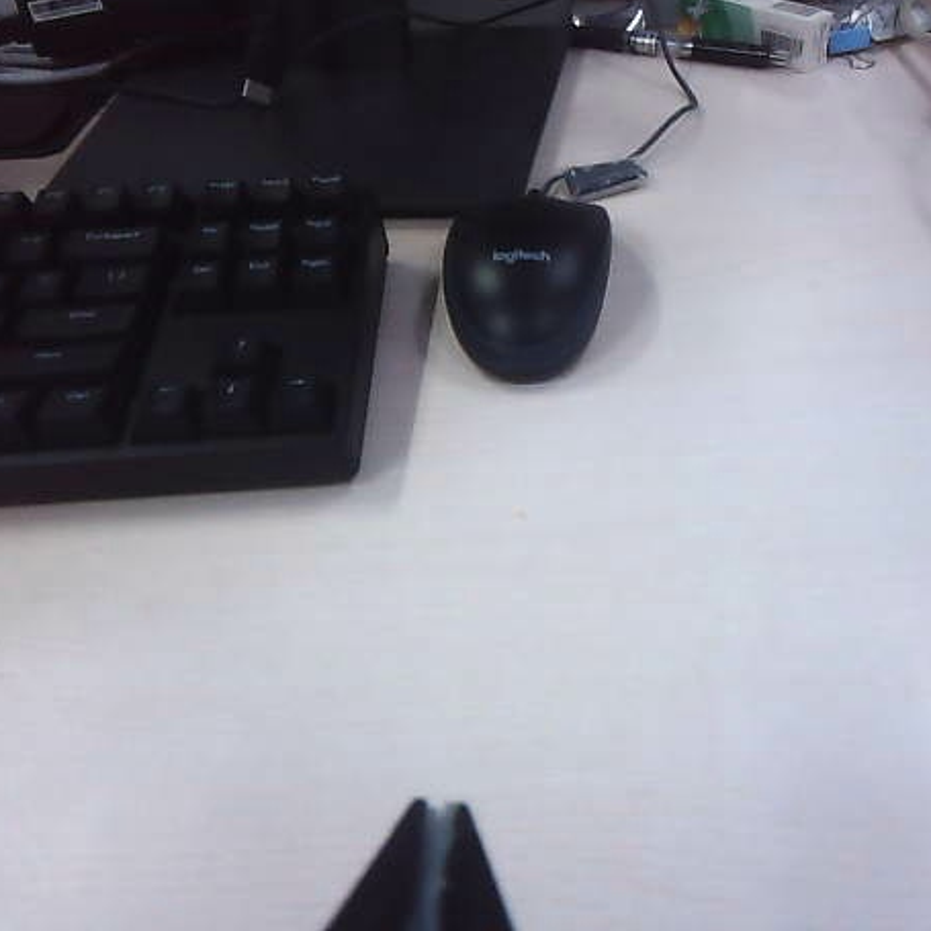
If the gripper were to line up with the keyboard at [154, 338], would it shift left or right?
Left.

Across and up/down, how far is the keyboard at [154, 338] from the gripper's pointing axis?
0.117 metres left, 0.040 metres down.

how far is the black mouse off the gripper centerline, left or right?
0.006 metres right.

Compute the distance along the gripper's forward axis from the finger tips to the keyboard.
0.221 metres.

